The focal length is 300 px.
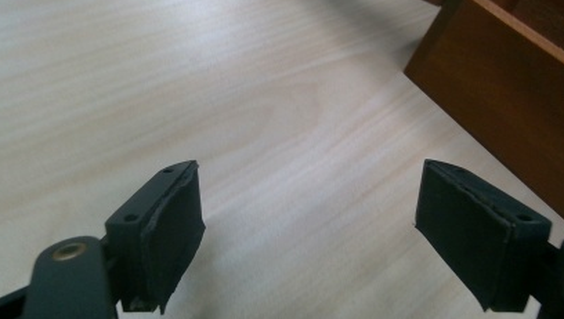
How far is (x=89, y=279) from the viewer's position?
0.170ft

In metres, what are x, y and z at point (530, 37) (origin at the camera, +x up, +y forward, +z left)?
(0.049, 0.121, -0.100)

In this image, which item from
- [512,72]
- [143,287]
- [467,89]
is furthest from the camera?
[467,89]

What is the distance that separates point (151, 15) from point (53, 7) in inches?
2.18

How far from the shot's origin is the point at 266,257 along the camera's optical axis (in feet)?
0.40

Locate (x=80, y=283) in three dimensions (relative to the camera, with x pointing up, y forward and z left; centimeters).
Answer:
(-2.1, 5.1, 3.5)

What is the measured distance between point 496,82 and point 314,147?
8.9 cm

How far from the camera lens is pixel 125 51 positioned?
0.534 feet

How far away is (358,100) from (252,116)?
0.06 meters

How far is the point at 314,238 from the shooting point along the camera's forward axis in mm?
126

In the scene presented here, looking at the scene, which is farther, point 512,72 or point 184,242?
point 512,72

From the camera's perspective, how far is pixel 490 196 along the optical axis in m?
0.07

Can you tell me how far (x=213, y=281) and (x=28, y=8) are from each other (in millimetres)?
187

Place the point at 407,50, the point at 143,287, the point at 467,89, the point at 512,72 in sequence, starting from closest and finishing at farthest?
the point at 143,287 → the point at 512,72 → the point at 467,89 → the point at 407,50

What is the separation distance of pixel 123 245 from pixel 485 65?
162 millimetres

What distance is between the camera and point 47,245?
11.4 centimetres

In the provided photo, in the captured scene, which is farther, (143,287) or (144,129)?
(144,129)

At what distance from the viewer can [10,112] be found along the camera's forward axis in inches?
5.42

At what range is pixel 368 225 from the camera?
13.1 centimetres

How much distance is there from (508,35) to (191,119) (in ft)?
0.48

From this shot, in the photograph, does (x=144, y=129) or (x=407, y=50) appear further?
(x=407, y=50)

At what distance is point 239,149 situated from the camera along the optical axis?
0.467 ft

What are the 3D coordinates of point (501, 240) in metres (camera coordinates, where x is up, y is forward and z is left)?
(-0.017, 0.063, -0.046)
